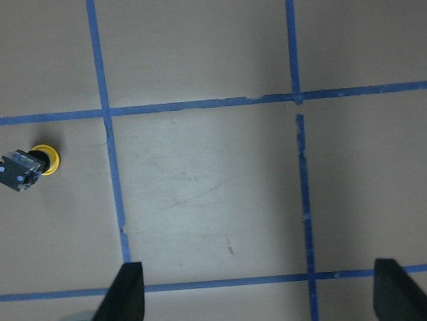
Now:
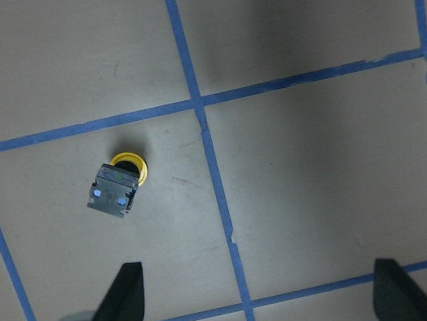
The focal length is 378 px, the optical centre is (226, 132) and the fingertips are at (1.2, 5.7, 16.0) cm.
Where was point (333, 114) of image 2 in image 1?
[217, 137]
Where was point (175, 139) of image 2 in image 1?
[85, 139]
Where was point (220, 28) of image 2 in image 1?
[130, 56]
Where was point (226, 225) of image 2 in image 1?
[119, 217]
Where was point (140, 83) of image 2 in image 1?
[62, 92]
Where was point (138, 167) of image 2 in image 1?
[51, 157]
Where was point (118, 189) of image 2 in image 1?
[19, 169]
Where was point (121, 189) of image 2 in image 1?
[21, 170]
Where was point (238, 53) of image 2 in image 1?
[143, 77]
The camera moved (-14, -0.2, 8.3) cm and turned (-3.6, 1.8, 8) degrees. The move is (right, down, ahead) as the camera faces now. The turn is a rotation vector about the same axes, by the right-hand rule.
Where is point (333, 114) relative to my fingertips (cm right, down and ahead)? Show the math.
Same point in image 1: (217, 137)
Lens distortion: small
Corrected for the turn = (217, 137) rotated by (3.6, -1.8, -8) degrees = (204, 115)
Disparity in x = 204 - 333 = -129 px
Pixels from centre = 204 - 226 = -22 px
Depth = (focal length × move right - pixels from centre × move ahead) / disparity = (378 × (-14) - (-22) × 8.3) / (-129) = (-5292 - (-182.6)) / (-129) = -5109.4 / (-129) = 39.6 cm
Right of the camera = (x - centre x) × depth / focal length = (333 - 226) × 39.6 / 378 = 11.2 cm
Down from the camera = (y - centre y) × depth / focal length = (114 - 132) × 39.6 / 378 = -1.9 cm
From the fingertips = (right, down, depth) - fingertips = (11.2, -1.9, 39.6) - (1.2, 5.7, 16.0) = (10.0, -7.6, 23.6) cm
Between the fingers? no
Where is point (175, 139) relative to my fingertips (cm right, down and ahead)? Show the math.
Same point in image 1: (85, 139)
Lens distortion: small
Corrected for the turn = (85, 139) rotated by (3.6, -1.8, -8) degrees = (72, 136)
Disparity in x = 72 - 175 = -103 px
Pixels from centre = 72 - 226 = -154 px
Depth = (focal length × move right - pixels from centre × move ahead) / disparity = (378 × (-14) - (-154) × 8.3) / (-103) = (-5292 - (-1278.2)) / (-103) = -4013.8 / (-103) = 39.0 cm
Right of the camera = (x - centre x) × depth / focal length = (175 - 226) × 39.0 / 378 = -5.3 cm
Down from the camera = (y - centre y) × depth / focal length = (139 - 132) × 39.0 / 378 = 0.7 cm
From the fingertips = (right, down, depth) - fingertips = (-5.3, 0.7, 39.0) - (1.2, 5.7, 16.0) = (-6.5, -5.0, 23.0) cm
Between the fingers? no
